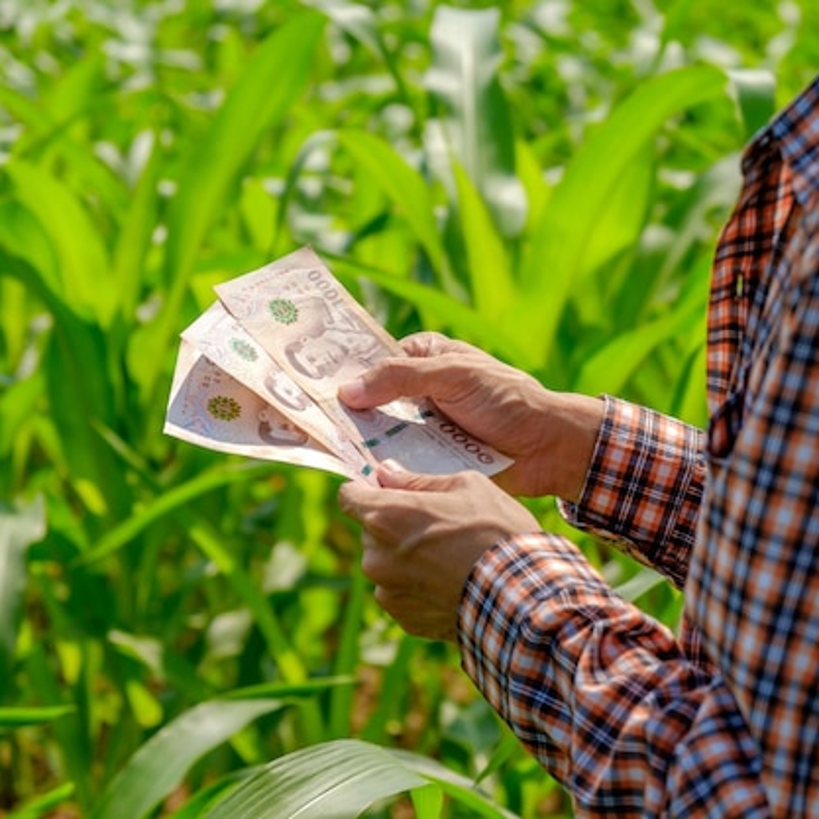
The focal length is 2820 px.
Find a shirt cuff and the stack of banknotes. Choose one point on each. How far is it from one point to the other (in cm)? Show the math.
Shirt cuff: pixel (513, 609), depth ≈ 130.1 cm
Stack of banknotes: pixel (299, 378), depth ≈ 150.9 cm
Gap in the image plane ≈ 15.9 cm
Depth gap = 150.9 − 130.1 = 20.8 cm
Distance = √(gap in the image plane² + depth gap²) = √(15.9² + 20.8²) = 26.2 cm
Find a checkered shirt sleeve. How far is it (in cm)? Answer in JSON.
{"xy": [645, 488], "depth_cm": 151.9}
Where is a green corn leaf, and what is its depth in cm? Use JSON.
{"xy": [228, 156], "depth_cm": 204.0}
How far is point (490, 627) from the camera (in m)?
1.312
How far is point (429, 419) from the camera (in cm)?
153.1
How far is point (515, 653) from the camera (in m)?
1.297
